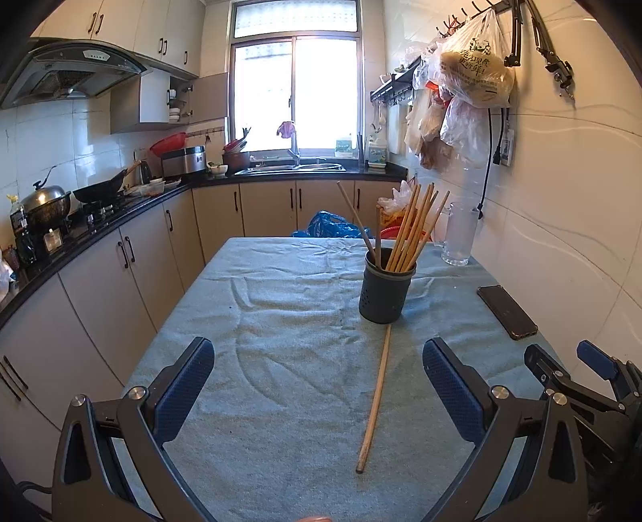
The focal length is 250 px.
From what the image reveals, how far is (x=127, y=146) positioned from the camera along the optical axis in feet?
4.049

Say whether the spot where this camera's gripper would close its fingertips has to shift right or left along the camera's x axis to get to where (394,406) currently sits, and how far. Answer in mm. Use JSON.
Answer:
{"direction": "right", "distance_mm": 90}

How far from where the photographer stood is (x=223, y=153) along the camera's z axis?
1821 millimetres

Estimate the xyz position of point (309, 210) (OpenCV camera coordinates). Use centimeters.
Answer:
(-6.4, -36.6, 155.3)

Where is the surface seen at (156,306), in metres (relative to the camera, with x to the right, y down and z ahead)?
(-0.875, 0.208, 1.111)

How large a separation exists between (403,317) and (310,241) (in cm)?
35.7

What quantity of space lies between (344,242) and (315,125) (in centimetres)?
162.4

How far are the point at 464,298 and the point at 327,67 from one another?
2113 mm

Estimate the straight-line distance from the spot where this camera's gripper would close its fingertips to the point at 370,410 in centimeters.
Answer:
18.6

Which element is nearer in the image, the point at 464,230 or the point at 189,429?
the point at 189,429

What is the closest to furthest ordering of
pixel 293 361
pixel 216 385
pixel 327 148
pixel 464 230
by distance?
pixel 216 385
pixel 293 361
pixel 464 230
pixel 327 148

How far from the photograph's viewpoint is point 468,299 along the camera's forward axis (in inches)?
17.29

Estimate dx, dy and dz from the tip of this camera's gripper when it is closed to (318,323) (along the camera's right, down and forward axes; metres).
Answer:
(0.000, 0.054, 0.256)

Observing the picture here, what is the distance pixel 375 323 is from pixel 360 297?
0.165 feet

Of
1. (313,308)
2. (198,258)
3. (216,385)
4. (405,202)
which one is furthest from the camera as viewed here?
(198,258)

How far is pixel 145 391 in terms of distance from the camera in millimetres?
63

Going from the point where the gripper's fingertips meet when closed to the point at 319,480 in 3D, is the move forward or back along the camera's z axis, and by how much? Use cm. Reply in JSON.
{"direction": "forward", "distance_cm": 4.3}

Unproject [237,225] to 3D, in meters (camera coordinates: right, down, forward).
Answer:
(-0.552, -0.285, 1.595)

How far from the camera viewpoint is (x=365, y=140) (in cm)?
177.1

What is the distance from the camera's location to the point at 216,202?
1.508 m

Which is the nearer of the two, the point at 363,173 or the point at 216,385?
the point at 216,385

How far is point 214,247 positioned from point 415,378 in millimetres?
1672

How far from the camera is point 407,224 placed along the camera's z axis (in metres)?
0.378

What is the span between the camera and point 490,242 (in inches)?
26.63

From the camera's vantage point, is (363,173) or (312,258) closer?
(312,258)

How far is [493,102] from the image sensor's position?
0.448 meters

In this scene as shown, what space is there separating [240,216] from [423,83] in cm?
132.5
